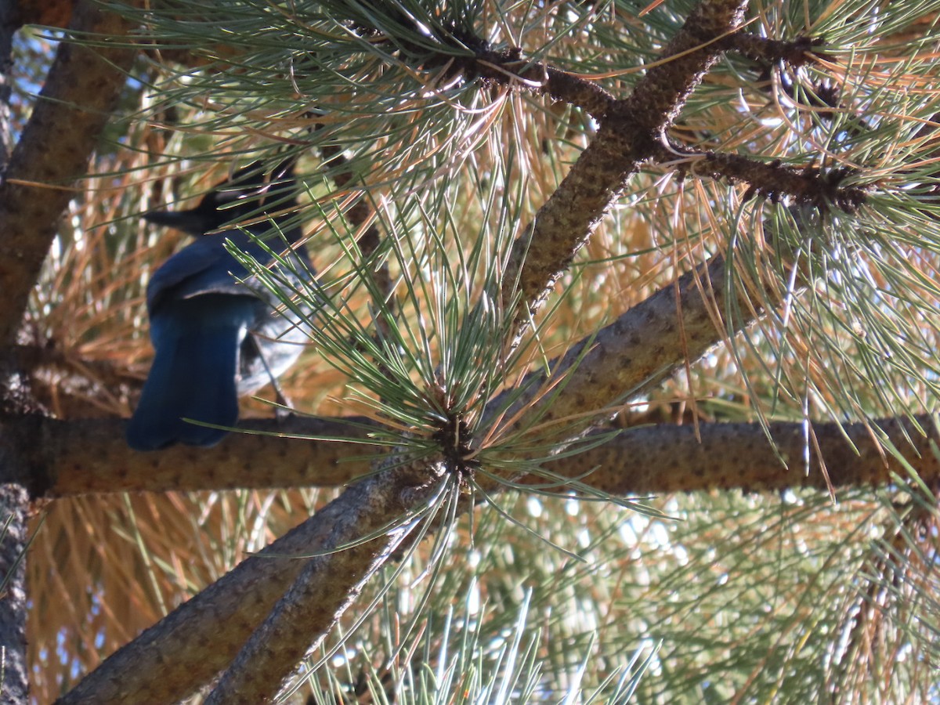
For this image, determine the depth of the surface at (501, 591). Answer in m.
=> 1.28 m
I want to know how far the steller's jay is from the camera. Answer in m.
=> 1.36 m
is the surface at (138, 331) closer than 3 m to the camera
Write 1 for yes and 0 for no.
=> 1
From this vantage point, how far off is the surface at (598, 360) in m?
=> 0.81 m
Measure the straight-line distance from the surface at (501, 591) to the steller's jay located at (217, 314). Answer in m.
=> 0.34 m
